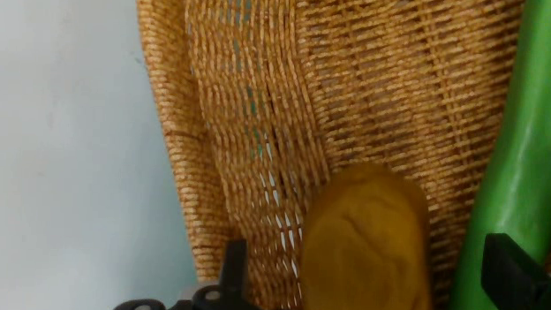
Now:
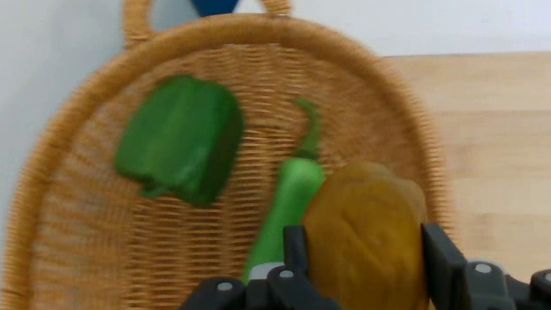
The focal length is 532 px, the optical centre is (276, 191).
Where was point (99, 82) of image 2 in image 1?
out of view
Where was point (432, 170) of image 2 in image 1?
out of view
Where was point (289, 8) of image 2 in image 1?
out of view
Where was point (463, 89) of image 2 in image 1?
out of view
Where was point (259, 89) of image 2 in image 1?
out of view
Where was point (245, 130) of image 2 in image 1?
out of view
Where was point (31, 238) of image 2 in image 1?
[182, 56]
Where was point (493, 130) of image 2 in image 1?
out of view
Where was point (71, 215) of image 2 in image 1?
[221, 24]
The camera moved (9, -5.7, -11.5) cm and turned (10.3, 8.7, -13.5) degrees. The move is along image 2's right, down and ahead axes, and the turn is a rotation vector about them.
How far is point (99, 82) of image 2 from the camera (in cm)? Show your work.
In image 1: out of view, so can't triangulate
Estimated depth ≈ 35.2 cm
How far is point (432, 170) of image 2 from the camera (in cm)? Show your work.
In image 1: out of view, so can't triangulate
Estimated depth ≈ 28.3 cm
